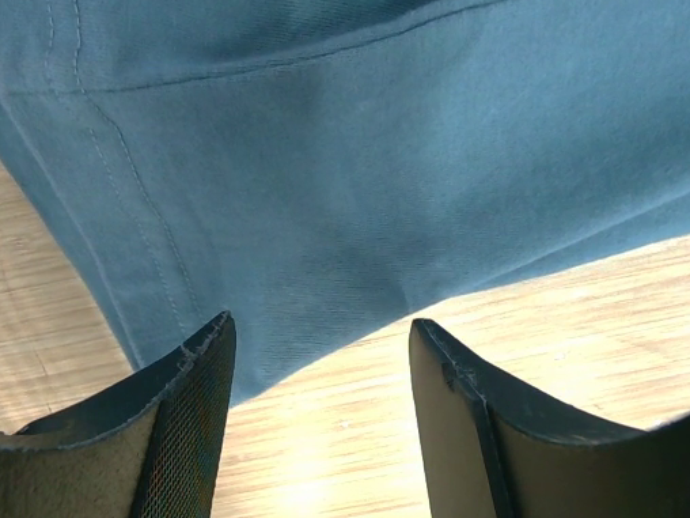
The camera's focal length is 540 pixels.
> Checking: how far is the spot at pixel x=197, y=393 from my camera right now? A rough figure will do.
approx. 10 centimeters
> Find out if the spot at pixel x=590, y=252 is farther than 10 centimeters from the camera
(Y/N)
Y
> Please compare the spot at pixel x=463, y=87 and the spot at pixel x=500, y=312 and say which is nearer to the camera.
the spot at pixel x=463, y=87
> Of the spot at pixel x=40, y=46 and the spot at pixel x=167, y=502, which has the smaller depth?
the spot at pixel x=167, y=502
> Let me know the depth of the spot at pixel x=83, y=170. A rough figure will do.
approx. 14 centimeters
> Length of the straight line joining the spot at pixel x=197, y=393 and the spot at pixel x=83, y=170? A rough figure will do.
approx. 8 centimeters
